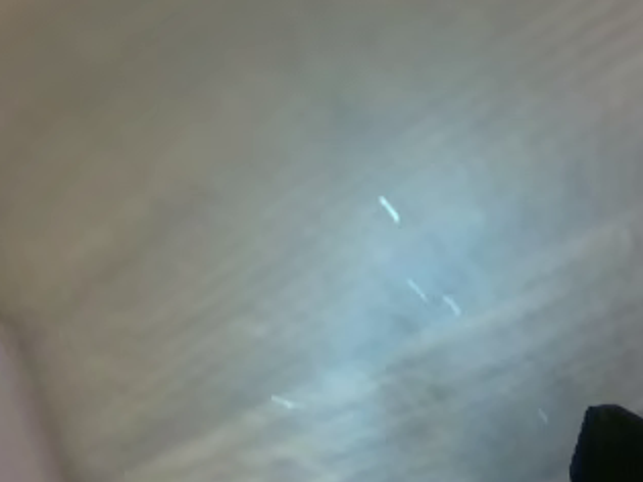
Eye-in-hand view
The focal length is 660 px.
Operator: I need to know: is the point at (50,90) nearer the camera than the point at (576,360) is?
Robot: no
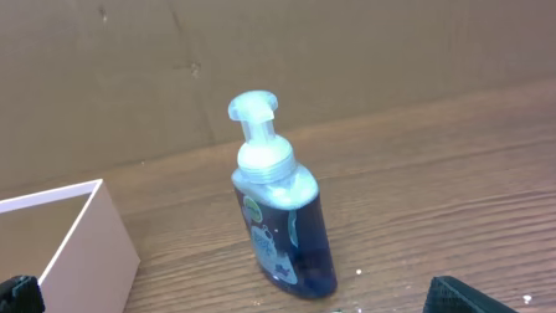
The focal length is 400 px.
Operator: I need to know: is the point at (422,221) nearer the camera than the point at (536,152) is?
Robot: yes
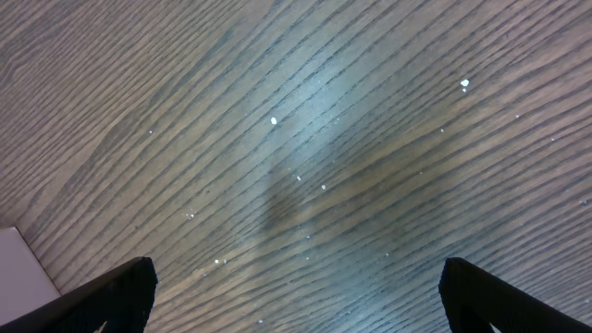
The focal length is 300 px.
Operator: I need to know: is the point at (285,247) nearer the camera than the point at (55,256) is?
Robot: yes
